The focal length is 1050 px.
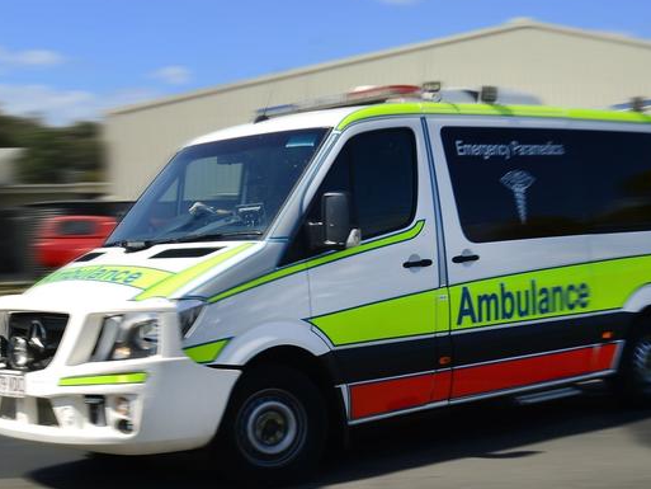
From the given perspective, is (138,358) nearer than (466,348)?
Yes

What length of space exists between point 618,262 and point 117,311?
14.1ft

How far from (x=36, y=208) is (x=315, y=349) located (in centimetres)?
2018

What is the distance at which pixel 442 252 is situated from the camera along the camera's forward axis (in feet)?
23.2

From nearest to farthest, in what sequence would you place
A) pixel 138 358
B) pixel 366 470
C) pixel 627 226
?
pixel 138 358, pixel 366 470, pixel 627 226

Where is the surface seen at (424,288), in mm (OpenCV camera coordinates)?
(653, 293, 6944)

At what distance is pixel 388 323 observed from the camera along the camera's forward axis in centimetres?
677

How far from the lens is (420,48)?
95.1ft

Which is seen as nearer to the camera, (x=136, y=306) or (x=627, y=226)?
(x=136, y=306)

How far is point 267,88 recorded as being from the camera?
29737 millimetres

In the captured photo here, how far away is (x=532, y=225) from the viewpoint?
25.4 feet

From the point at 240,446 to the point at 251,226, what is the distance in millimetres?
1329

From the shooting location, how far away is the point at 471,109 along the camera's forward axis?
25.0ft

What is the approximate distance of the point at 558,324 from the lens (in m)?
7.83

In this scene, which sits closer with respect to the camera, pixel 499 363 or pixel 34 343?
pixel 34 343

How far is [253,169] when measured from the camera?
690cm

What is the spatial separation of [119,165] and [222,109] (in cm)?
358

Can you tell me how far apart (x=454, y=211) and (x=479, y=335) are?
88 centimetres

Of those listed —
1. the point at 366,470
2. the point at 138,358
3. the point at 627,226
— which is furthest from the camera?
the point at 627,226

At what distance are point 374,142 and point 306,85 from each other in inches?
839

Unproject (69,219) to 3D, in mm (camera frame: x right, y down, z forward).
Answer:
(-5572, -551, 23034)

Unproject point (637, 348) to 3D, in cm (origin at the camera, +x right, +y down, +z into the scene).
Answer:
(257, 86, 862)

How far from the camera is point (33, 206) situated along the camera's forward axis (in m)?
25.7
